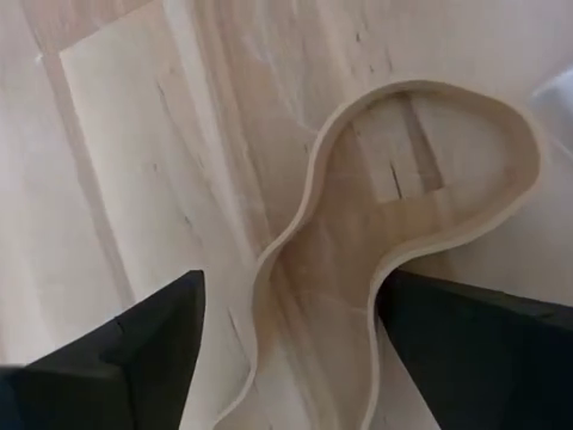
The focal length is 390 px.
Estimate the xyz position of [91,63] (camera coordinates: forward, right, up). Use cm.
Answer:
(11.0, -5.8, 4.5)

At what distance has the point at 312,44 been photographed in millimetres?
95

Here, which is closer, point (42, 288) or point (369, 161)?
point (369, 161)

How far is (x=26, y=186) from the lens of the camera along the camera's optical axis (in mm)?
121

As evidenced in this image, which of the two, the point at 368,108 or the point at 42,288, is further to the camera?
the point at 42,288

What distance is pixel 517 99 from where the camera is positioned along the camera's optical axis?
86 mm

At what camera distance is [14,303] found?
12.8 cm

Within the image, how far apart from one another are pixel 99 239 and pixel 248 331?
5.5cm

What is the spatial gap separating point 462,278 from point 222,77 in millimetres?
78

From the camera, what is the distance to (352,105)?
0.297 ft

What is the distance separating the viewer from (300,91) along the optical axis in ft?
0.319

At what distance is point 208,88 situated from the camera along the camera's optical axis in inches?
4.05

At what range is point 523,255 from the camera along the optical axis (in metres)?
0.089

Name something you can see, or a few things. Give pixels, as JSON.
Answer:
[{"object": "tan rubber band", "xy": [399, 228]}]

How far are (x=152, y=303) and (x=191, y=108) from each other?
0.055m

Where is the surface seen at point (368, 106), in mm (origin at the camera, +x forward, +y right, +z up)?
(94, 19, 26)

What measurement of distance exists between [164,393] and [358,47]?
8.6 centimetres
